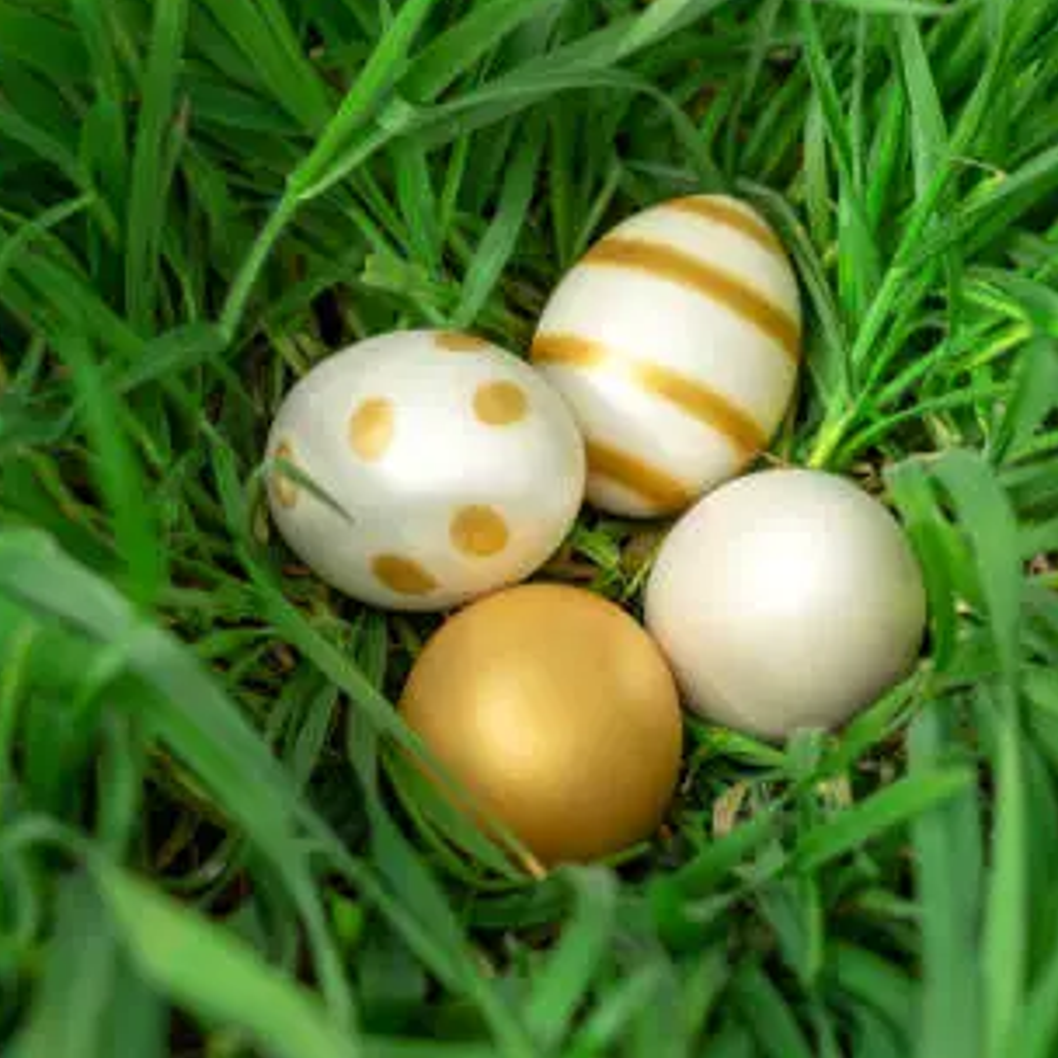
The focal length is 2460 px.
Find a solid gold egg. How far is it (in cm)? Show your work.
Location: (551, 718)
Edges: (454, 617), (656, 830)
Span in pixels = √((656 − 454)² + (830 − 617)²) = 294 px
Physical span ≈ 4.5 cm
Distance from the camera = focal length × physical span / span in pixels = 2460 × 4.5 / 294 = 37.7 cm
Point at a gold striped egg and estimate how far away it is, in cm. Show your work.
Location: (673, 349)
Edges: (631, 513), (715, 196)
Span in pixels = √((715 − 631)² + (513 − 196)²) = 328 px
Physical span ≈ 5.4 cm
Distance from the camera = focal length × physical span / span in pixels = 2460 × 5.4 / 328 = 40.5 cm
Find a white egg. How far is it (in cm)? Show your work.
Location: (426, 468)
Edges: (269, 471), (582, 468)
Span in pixels = √((582 − 269)² + (471 − 468)²) = 313 px
Physical span ≈ 4.9 cm
Distance from the camera = focal length × physical span / span in pixels = 2460 × 4.9 / 313 = 38.5 cm
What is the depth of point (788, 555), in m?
0.38
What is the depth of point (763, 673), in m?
0.38
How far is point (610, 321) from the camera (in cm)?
40.2
